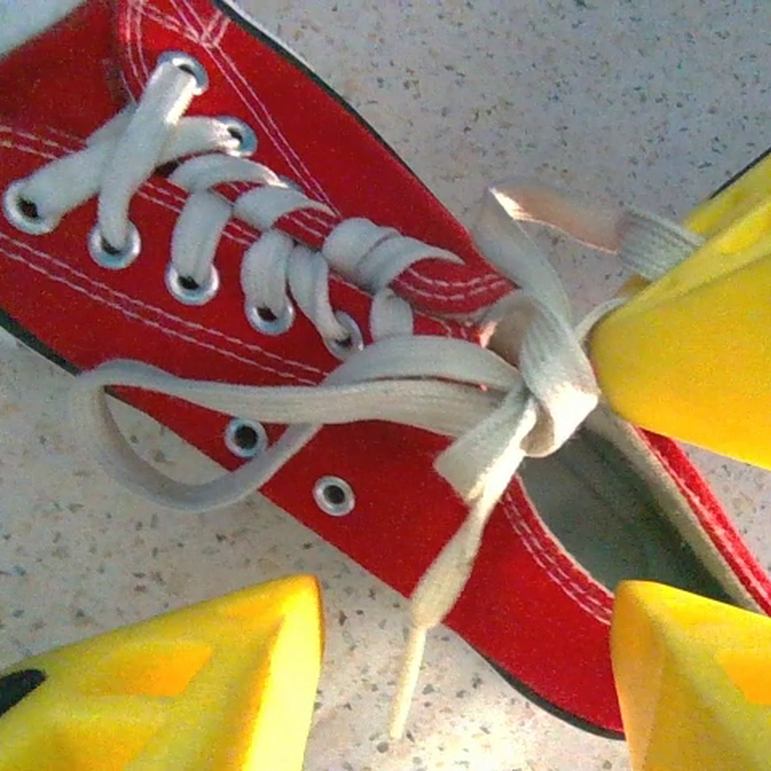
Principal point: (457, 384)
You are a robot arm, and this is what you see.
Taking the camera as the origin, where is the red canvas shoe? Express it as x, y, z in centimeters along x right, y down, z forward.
(-5.3, -3.2, 11.5)

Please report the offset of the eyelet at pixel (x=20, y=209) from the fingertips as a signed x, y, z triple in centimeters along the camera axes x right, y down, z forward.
(-8.2, -6.6, 2.1)

